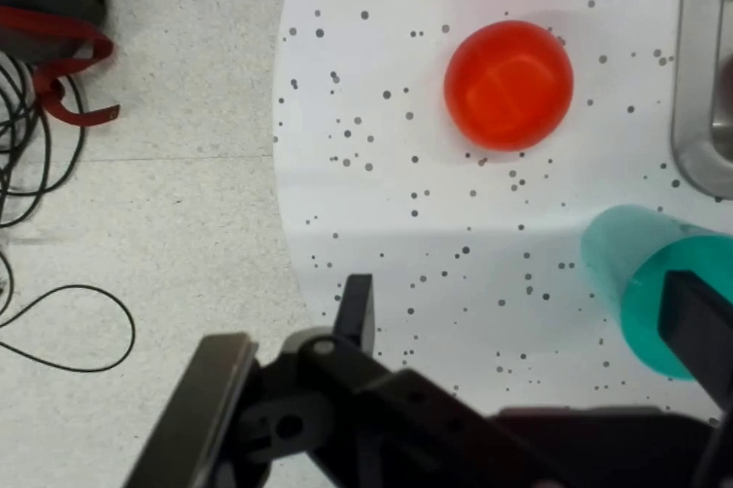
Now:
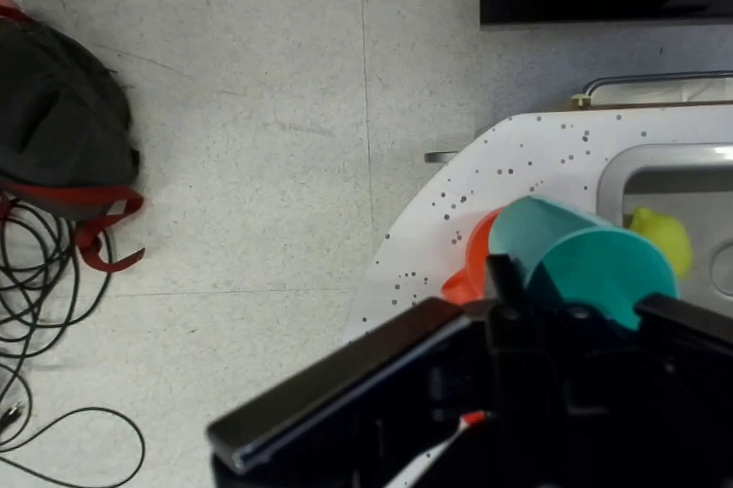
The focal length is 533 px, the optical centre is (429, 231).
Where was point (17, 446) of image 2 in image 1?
[2, 324]
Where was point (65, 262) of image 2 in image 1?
[33, 122]
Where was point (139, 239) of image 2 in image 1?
[113, 95]
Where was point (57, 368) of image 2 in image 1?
[36, 242]
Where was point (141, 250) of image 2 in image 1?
[115, 106]
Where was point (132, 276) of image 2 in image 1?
[108, 138]
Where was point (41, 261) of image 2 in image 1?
[5, 118]
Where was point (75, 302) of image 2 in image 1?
[49, 168]
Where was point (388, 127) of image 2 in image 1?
out of view
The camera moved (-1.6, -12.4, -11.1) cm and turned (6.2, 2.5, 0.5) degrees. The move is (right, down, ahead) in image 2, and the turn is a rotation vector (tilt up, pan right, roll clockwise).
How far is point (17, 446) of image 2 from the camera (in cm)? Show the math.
Same point in image 1: (2, 324)
Lens distortion: small
Without the rotation = (2, 324) rotated by (-6.2, -2.5, -0.5) degrees = (-49, 394)
Disparity in x = -49 - 17 = -66 px
Pixels from centre = -49 - 429 = -478 px
Depth = (focal length · move right - pixels from centre · move ahead) / disparity = (533 · (-1.6) - (-478) · (-11.1)) / (-66) = (-852.8 - 5305.8) / (-66) = -6158.6 / (-66) = 93.3 cm
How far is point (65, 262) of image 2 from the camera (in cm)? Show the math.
Same point in image 1: (33, 122)
Lens distortion: small
Without the rotation = (33, 122) rotated by (-6.2, -2.5, -0.5) degrees = (2, 182)
Disparity in y = 182 - 262 = -80 px
Pixels from centre = 182 - 231 = -49 px
Depth = (focal length · move down - pixels from centre · move ahead) / disparity = (533 · (-12.4) - (-49) · (-11.1)) / (-80) = (-6609.2 - 543.9) / (-80) = -7153.1 / (-80) = 89.4 cm
